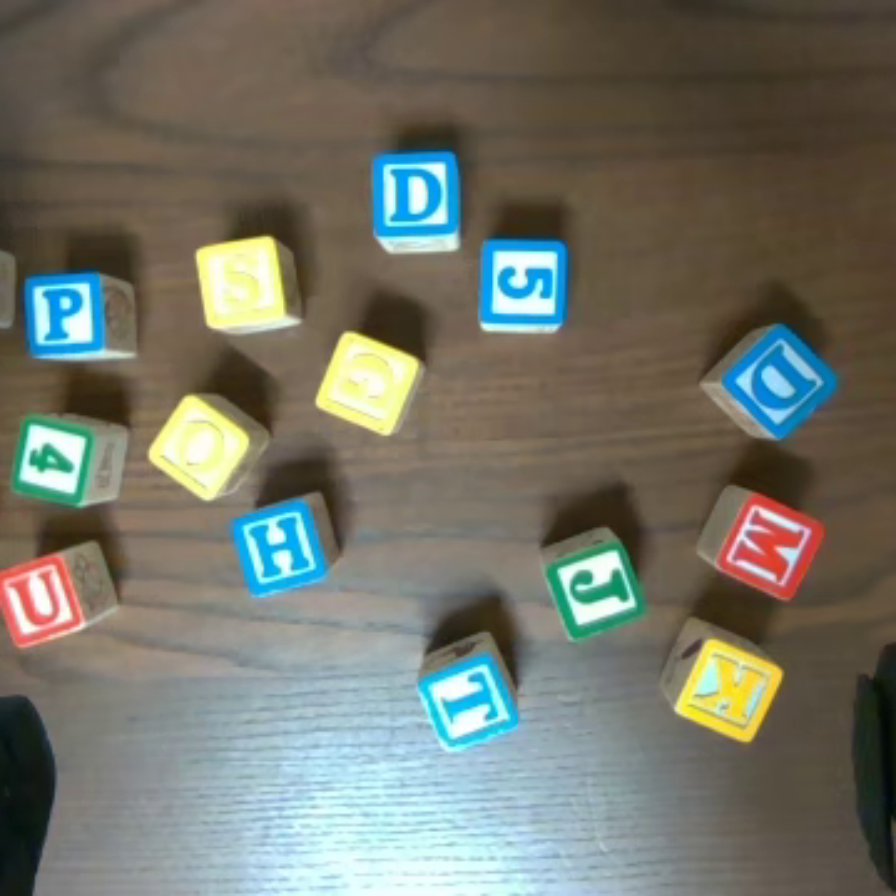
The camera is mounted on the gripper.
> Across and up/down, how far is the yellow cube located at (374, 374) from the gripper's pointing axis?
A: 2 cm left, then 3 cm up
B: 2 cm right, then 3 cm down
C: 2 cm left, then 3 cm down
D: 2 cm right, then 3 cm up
C
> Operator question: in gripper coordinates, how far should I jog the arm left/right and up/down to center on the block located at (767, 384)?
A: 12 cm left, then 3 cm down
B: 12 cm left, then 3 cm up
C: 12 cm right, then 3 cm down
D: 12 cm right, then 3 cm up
C
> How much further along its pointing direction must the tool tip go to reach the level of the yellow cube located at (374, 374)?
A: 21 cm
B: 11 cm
A
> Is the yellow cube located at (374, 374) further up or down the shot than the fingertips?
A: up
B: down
A
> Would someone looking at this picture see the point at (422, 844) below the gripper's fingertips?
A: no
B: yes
B
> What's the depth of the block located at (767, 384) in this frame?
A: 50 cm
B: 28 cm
B
